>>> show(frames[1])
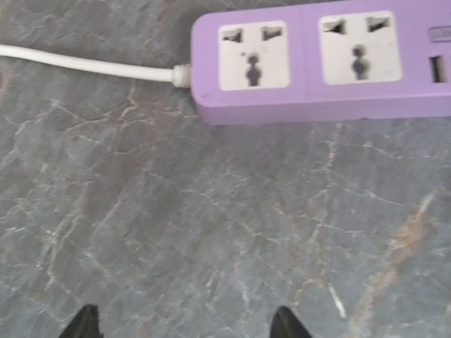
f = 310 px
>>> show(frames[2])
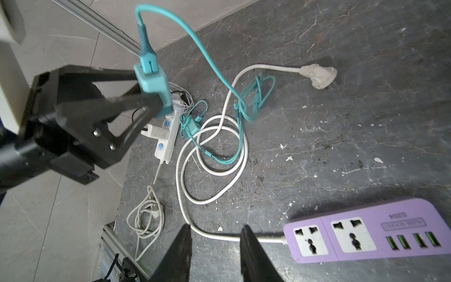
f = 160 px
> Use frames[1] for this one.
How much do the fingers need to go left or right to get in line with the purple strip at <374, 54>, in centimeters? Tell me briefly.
Looks like 9.2 centimetres to the right.
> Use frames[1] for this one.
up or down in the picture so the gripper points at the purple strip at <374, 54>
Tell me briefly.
Go up.
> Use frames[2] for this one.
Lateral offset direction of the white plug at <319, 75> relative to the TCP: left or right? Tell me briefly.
The white plug at <319, 75>? right.
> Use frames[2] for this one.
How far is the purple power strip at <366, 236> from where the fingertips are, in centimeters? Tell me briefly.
Something like 20.9 centimetres.
